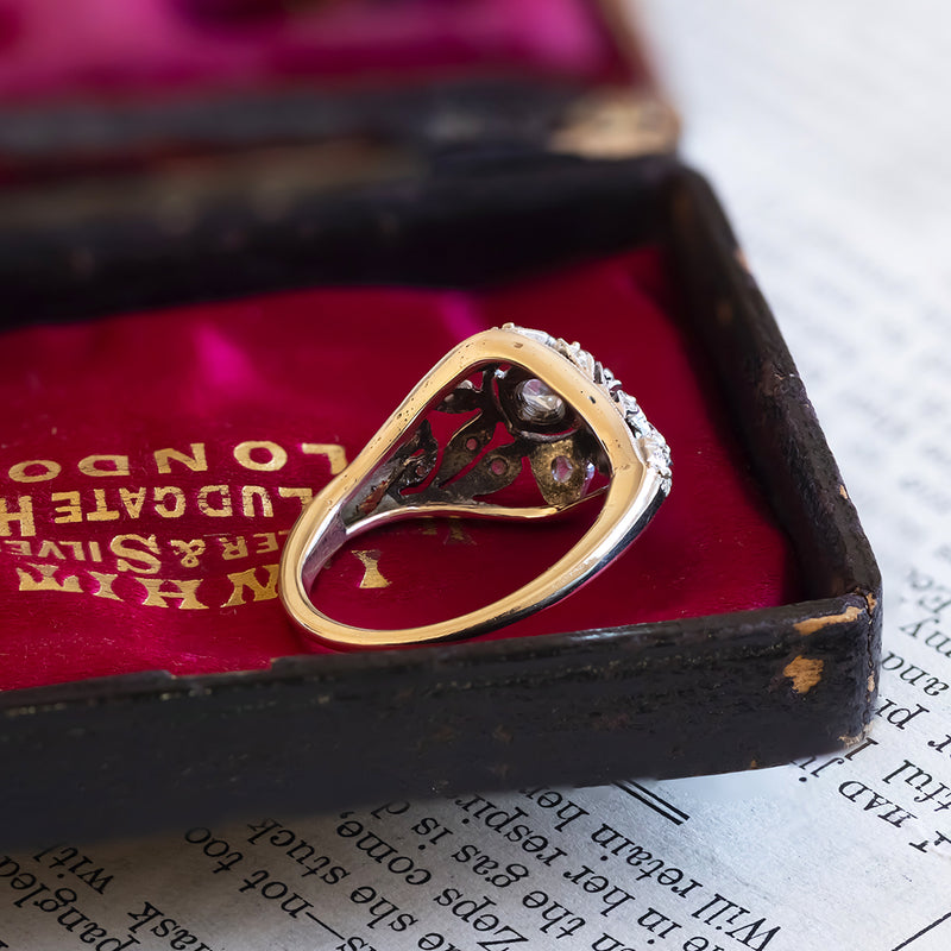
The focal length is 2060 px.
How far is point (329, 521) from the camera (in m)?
0.11
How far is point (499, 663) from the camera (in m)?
0.10
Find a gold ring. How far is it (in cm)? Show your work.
Position in the image: (483, 463)
Endpoints: (279, 580), (636, 402)
Apparent size = √((636 - 279)² + (580 - 402)²) = 399 px
Physical size ≈ 2.2 cm
Depth = focal length × physical size / apparent size = 2060 × 2.2 / 399 = 11.4 cm
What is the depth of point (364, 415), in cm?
12.5
